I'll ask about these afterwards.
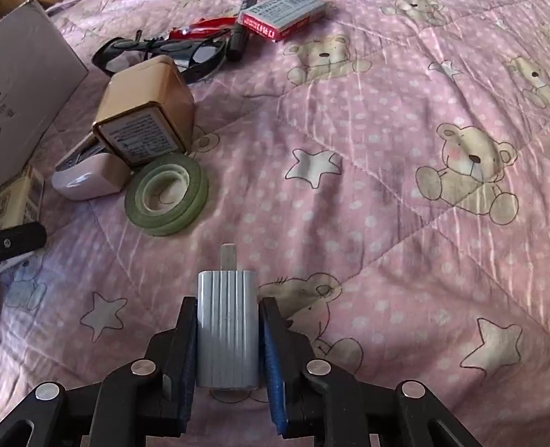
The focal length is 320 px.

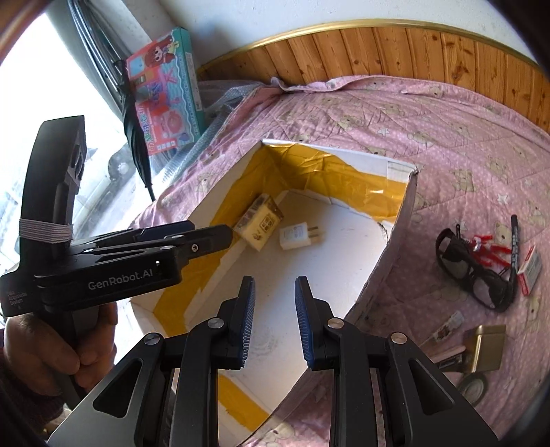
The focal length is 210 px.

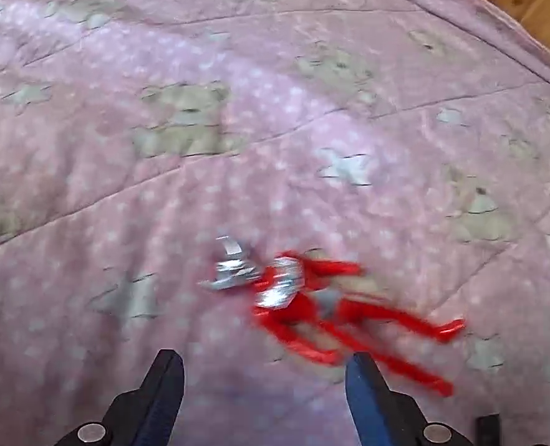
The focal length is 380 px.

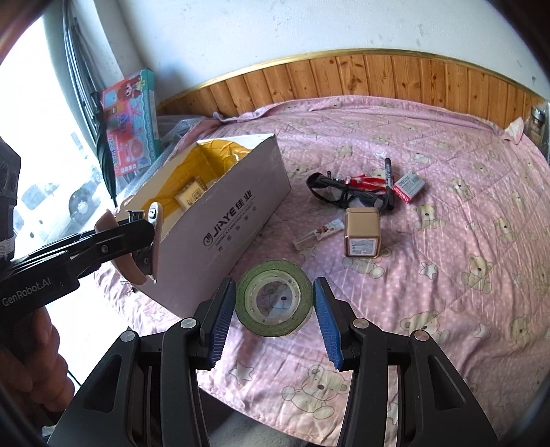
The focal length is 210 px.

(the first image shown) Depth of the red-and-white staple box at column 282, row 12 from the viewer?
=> 8.3 in.
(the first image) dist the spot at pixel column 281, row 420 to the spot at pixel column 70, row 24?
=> 26.7 in.
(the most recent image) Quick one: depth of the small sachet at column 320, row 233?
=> 12.3 in.
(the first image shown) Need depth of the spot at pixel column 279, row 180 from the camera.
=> 6.3 in.
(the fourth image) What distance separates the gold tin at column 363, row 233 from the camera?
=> 9.5 in.
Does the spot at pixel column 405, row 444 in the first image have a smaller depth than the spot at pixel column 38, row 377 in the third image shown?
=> Yep.
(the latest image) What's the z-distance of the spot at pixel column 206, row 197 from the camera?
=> 9.9 in.
